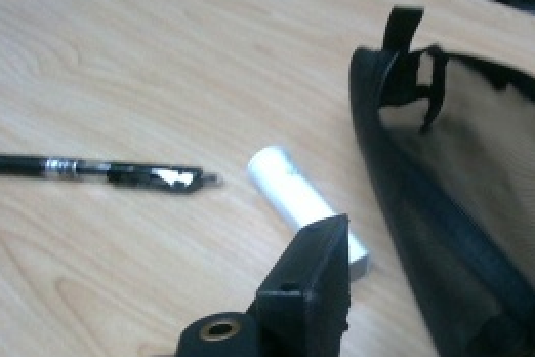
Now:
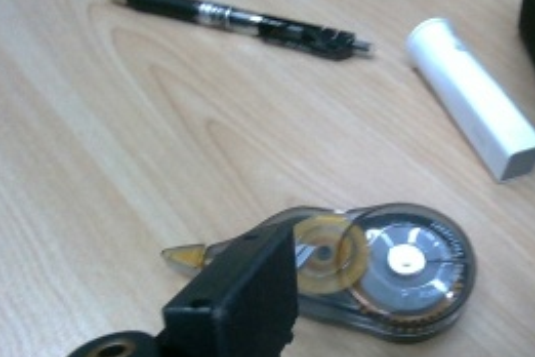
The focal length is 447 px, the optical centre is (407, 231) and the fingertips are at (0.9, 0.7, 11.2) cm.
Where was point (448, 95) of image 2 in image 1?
[286, 218]
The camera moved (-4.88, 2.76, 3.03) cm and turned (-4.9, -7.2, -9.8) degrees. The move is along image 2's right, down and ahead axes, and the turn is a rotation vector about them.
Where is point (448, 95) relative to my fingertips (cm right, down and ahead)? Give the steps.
Same point in image 1: (286, 218)
Lens distortion: small
Corrected for the turn = (286, 218) rotated by (4.9, 7.2, 9.8) degrees = (351, 165)
Shift in x = 351 - 448 = -97 px
Pixels from centre = 351 - 407 = -56 px
Depth = (focal length * move right - pixels from centre * move ahead) / shift = (447 * (-4.88) - (-56) * 3.03) / (-97) = (-2181.36 - (-169.68)) / (-97) = -2011.68 / (-97) = 20.7 cm
Right of the camera = (x - centre x) * depth / focal length = (448 - 407) * 20.7 / 447 = 1.9 cm
Down from the camera = (y - centre y) * depth / focal length = (95 - 231) * 20.7 / 447 = -6.3 cm
Offset = (right, down, depth) - fingertips = (1.9, -6.3, 20.7) - (0.9, 0.7, 11.2) = (1.0, -7.0, 9.5) cm
Between the fingers? no
